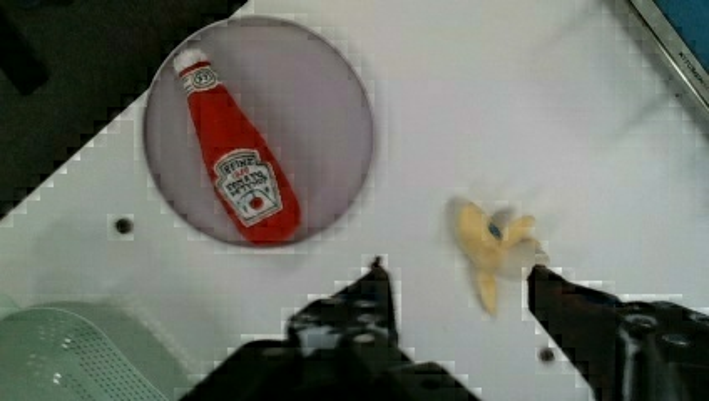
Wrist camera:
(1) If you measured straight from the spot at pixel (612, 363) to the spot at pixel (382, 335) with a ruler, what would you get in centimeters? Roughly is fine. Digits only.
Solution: 6
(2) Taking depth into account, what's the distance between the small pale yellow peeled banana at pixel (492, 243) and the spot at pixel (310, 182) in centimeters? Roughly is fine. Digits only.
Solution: 21
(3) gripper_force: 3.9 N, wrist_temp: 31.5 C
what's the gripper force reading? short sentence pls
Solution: The gripper force is 3.9 N.
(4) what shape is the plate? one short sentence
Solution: The plate is round.
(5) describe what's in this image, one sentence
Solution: A wrist camera view of a white table with a red ketchup bottle on a round plate, a small yellow object, part of a green perforated container and black gripper fingers at the bottom.
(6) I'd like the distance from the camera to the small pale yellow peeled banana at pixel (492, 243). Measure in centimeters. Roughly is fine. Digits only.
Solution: 56
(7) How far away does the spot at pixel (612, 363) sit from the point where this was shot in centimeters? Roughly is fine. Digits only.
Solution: 13
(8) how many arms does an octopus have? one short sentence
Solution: An octopus has eight arms.
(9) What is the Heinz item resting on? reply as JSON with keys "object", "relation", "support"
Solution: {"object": "Heinz item", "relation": "on", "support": "greyish-purple plate"}
